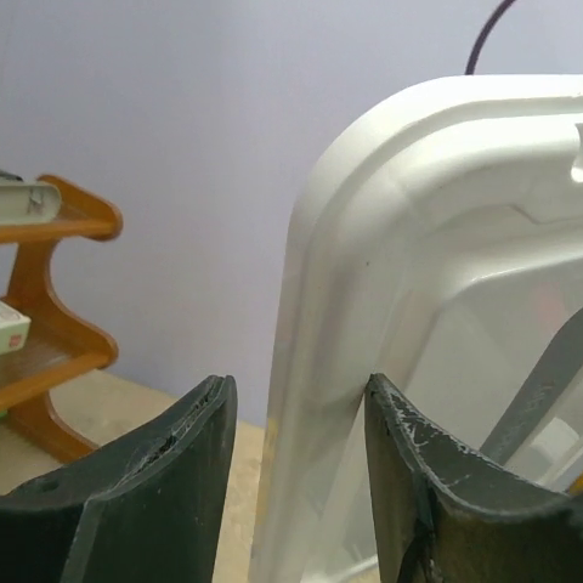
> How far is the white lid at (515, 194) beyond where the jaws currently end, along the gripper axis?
0.007m
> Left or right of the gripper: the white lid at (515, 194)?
right
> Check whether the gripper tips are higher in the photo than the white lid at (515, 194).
no
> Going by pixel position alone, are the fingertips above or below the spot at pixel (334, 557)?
above
